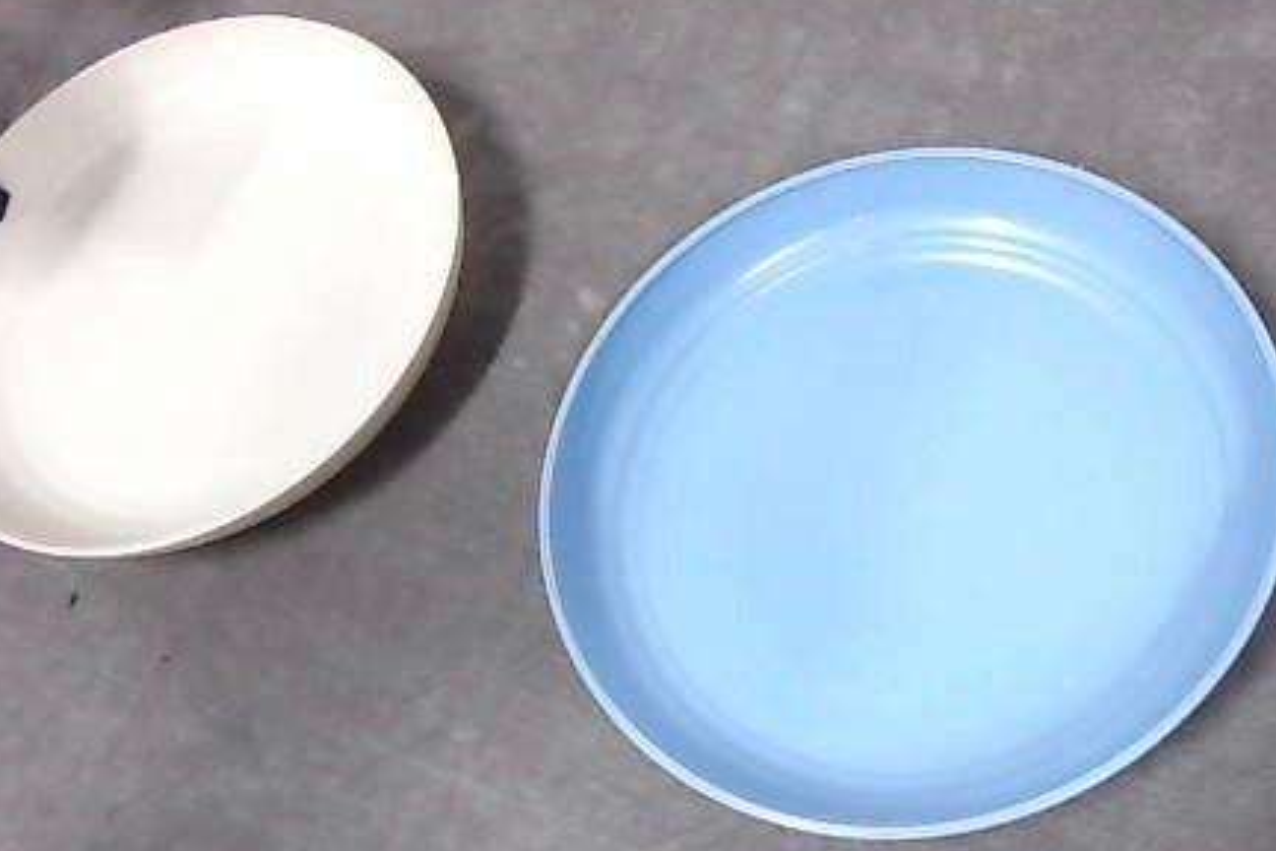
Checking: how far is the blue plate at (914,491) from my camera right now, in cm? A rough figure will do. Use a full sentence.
The z-distance from the camera to the blue plate at (914,491) is 37 cm.

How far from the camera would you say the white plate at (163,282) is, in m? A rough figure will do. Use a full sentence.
The z-distance from the camera to the white plate at (163,282) is 0.46 m.

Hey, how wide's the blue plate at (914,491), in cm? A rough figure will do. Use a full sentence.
Edge to edge, the blue plate at (914,491) spans 20 cm.

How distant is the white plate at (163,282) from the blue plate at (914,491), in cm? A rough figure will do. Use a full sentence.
Going straight from the blue plate at (914,491) to the white plate at (163,282) covers 28 cm.

